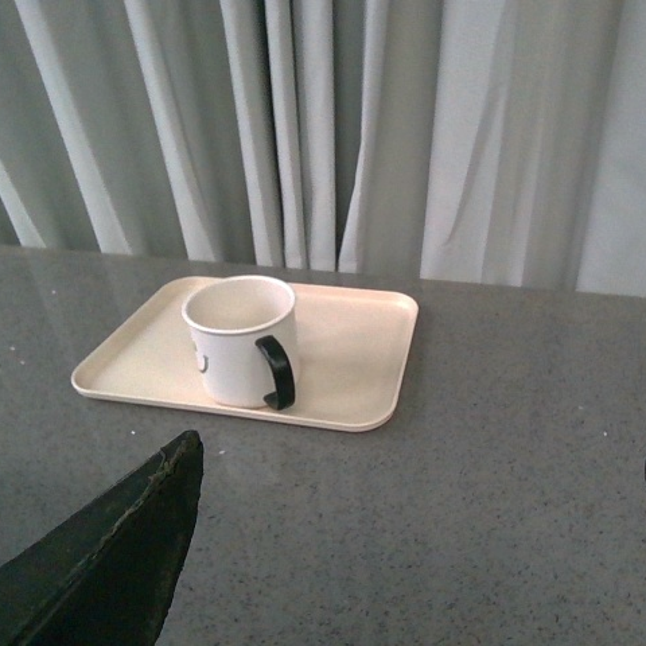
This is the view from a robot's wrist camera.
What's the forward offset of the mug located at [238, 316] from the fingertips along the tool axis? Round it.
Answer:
Something like 14in.
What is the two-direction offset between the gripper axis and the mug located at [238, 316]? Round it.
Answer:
Move the gripper 6in left and 7in down.
